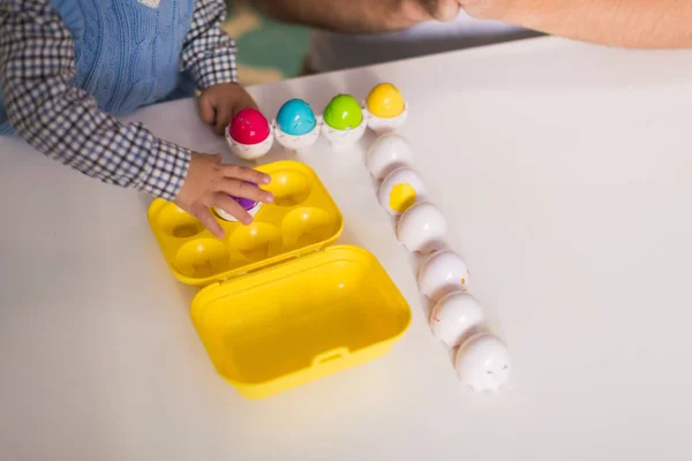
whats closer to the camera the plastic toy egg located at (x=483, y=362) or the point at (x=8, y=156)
The plastic toy egg located at (x=483, y=362)
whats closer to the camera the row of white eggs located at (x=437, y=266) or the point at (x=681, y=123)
The row of white eggs located at (x=437, y=266)
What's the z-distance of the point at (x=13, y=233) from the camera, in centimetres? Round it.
Roughly 93 centimetres
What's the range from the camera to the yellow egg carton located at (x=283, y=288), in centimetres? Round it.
Roughly 90 centimetres
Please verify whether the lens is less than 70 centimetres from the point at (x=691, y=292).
No
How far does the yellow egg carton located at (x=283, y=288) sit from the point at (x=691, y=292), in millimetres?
Roughly 374 millimetres
